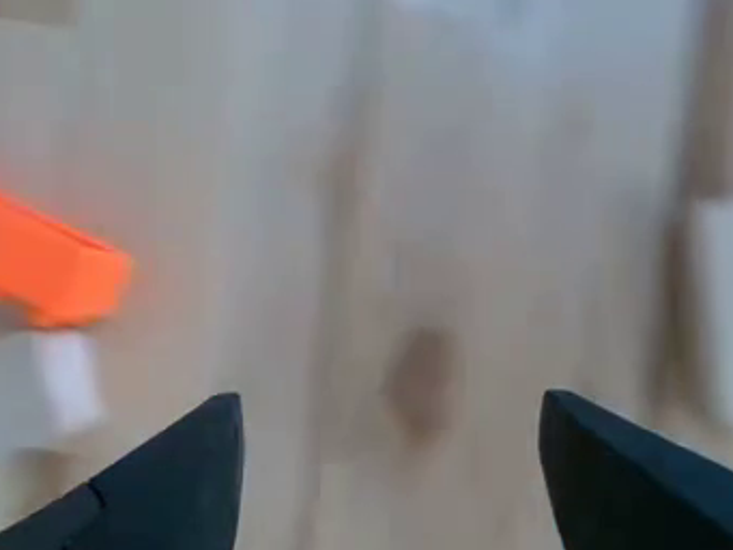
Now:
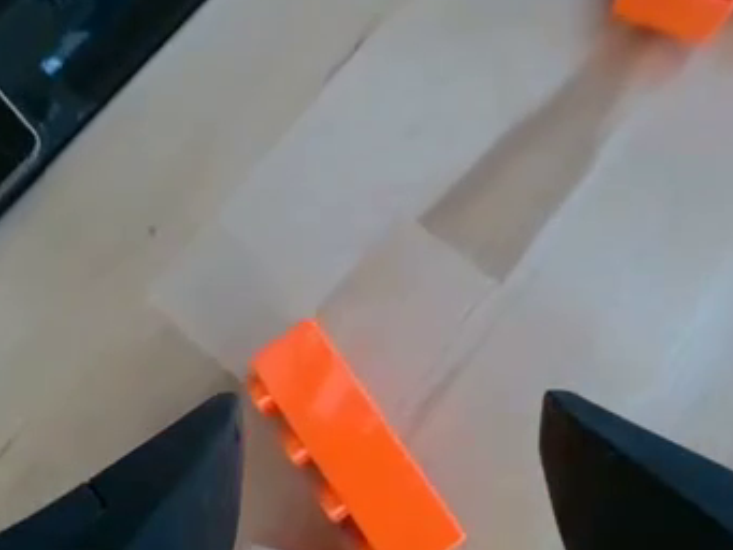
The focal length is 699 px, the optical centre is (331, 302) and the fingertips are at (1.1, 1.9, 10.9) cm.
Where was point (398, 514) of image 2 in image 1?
[55, 276]
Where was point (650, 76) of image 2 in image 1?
out of view
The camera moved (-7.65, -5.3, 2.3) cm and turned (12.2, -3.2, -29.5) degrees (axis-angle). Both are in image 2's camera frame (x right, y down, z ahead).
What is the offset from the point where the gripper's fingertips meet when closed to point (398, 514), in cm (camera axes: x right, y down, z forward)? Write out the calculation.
In image 1: (55, 276)
Lens distortion: small
Corrected for the turn = (55, 276) rotated by (-12.2, 3.2, 29.5) degrees = (109, 298)
Parallax in x = 109 - 398 = -289 px
Pixels from centre = 109 - 331 = -222 px
Depth = (focal length · move right - pixels from centre · move ahead) / parallax = (699 · (-7.65) - (-222) · 2.3) / (-289) = (-5347.35 - (-510.6)) / (-289) = -4836.75 / (-289) = 16.7 cm
Right of the camera = (x - centre x) · depth / focal length = (398 - 331) · 16.7 / 699 = 1.6 cm
Down from the camera = (y - centre y) · depth / focal length = (514 - 302) · 16.7 / 699 = 5.1 cm
Offset = (right, down, depth) - fingertips = (1.6, 5.1, 16.7) - (1.1, 1.9, 10.9) = (0.5, 3.2, 5.8) cm
Between the fingers? no
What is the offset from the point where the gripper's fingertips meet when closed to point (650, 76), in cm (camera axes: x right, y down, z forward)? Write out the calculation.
In image 1: out of view, so can't triangulate
Estimated depth ≈ 22.4 cm
Right of the camera = (x - centre x) · depth / focal length = (650 - 331) · 22.4 / 699 = 10.2 cm
Down from the camera = (y - centre y) · depth / focal length = (76 - 302) · 22.4 / 699 = -7.2 cm
Offset = (right, down, depth) - fingertips = (10.2, -7.2, 22.4) - (1.1, 1.9, 10.9) = (9.1, -9.1, 11.5) cm
Between the fingers? no
